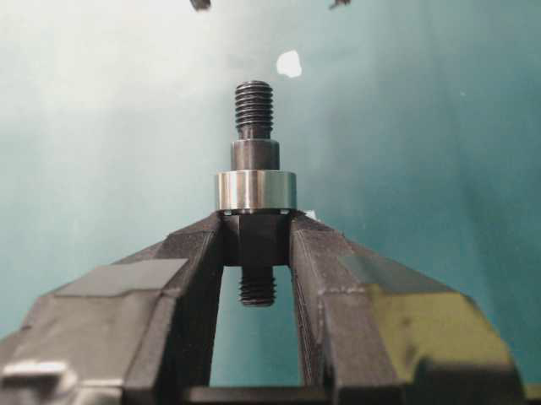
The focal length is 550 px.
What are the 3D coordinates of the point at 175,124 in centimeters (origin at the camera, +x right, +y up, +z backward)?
(-4.3, 4.1, -25.9)

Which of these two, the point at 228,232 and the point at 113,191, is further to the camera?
the point at 113,191

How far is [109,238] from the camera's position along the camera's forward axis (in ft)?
0.78

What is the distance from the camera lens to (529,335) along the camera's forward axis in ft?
0.67

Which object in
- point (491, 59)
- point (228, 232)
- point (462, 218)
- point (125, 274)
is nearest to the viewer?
point (125, 274)

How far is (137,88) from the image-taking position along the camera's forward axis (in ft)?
0.88

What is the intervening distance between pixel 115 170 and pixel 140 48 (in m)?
0.07

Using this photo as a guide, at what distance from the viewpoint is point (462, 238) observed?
224 mm

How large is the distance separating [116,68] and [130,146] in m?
0.05

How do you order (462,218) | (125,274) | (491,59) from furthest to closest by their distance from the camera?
(491,59) > (462,218) > (125,274)

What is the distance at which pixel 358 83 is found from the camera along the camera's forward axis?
26.1 centimetres

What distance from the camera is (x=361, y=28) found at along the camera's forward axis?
273mm

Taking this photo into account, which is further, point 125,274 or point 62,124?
point 62,124

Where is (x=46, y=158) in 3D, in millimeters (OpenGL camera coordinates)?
(-103, 24, -257)

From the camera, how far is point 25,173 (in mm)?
254

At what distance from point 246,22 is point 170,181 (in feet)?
0.31

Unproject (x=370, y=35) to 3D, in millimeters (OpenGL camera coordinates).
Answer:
(51, 87, -271)

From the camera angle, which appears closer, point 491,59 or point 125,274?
point 125,274

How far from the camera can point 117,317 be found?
74mm

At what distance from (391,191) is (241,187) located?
0.329ft

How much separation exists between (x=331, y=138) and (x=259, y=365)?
105 mm

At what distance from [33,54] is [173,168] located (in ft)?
0.35

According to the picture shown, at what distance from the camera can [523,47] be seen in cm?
26.2
